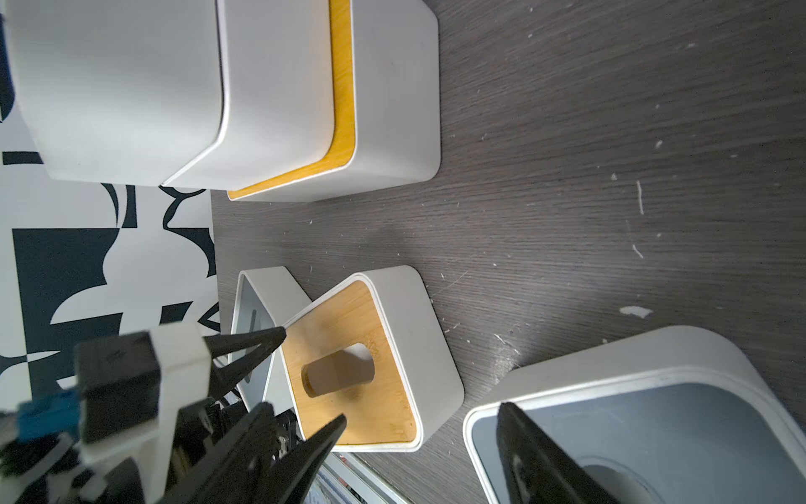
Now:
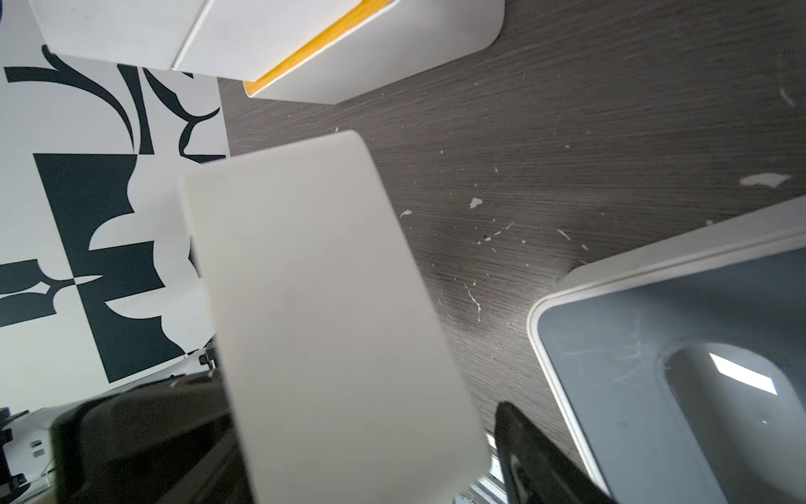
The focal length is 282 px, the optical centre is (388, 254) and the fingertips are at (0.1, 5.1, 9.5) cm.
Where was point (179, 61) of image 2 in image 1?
[167, 182]
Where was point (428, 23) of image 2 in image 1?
[376, 173]
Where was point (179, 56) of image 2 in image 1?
[167, 180]
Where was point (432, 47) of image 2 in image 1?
[384, 180]
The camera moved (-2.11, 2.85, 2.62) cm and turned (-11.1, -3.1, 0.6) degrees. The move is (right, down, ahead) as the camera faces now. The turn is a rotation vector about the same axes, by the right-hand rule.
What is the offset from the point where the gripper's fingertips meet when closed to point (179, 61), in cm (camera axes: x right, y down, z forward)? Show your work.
Match in image 1: (167, 182)
Lens distortion: small, but non-square pixels can throw off triangulation
Depth ≈ 18.2 cm
Right of the camera ≈ -13.5 cm
Down from the camera ≈ -11.7 cm
From the fingertips = (right, down, depth) - fingertips = (-13.5, -11.7, 18.2) - (0.1, 5.1, 9.5) = (-13.6, -16.8, 8.7) cm
Between the fingers? no
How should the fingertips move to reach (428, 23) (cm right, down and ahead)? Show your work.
Match in image 1: (376, 173)
Lens distortion: small, but non-square pixels can throw off triangulation
Depth ≈ 15.1 cm
Right of the camera ≈ 2.2 cm
Down from the camera ≈ -11.5 cm
From the fingertips = (right, down, depth) - fingertips = (2.2, -11.5, 15.1) - (0.1, 5.1, 9.5) = (2.1, -16.6, 5.6) cm
Between the fingers? no
